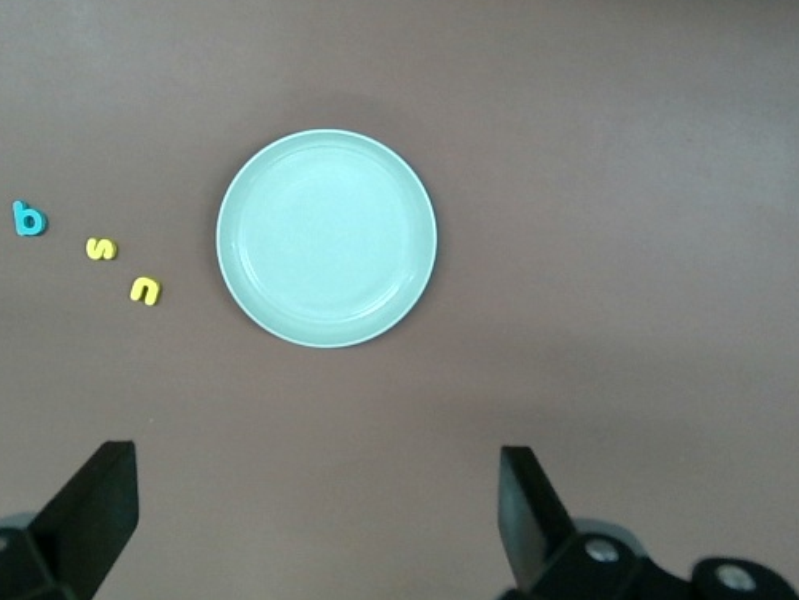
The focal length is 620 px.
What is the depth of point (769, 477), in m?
0.62
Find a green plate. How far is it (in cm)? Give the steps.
Pixel: (327, 240)
Edge pixels: (216, 238), (437, 238)
Size in pixels = 437 − 216 = 221 px
Real size ≈ 20.0 cm
Distance = focal length × real size / size in pixels = 620 × 20.0 / 221 = 56.1 cm
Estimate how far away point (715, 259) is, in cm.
59.5
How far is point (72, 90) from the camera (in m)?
0.56
